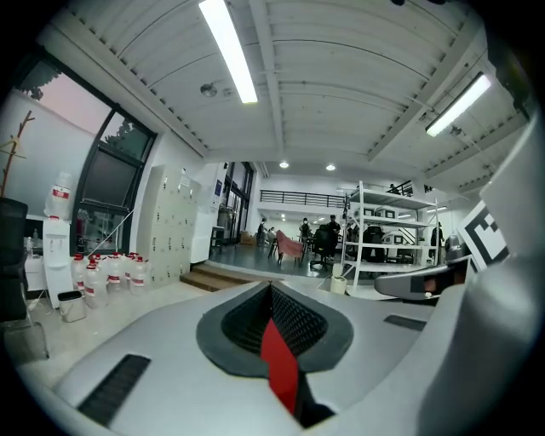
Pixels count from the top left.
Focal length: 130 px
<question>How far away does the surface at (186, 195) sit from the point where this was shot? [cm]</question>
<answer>190.6 centimetres</answer>
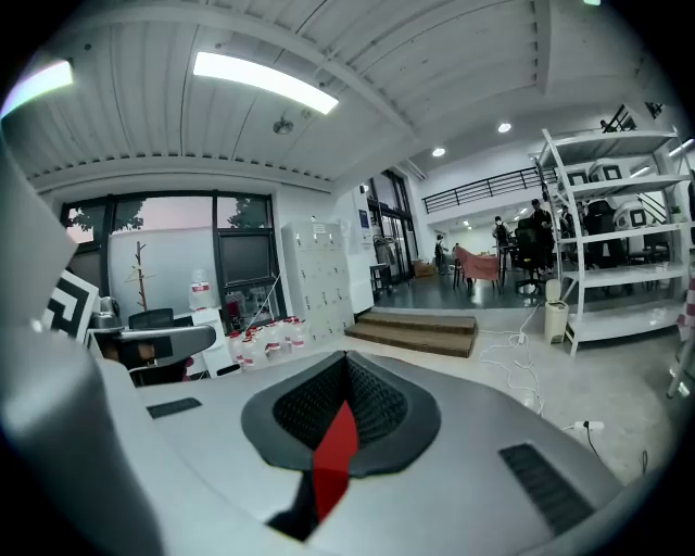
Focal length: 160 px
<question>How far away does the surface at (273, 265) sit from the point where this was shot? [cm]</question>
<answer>247.3 centimetres</answer>
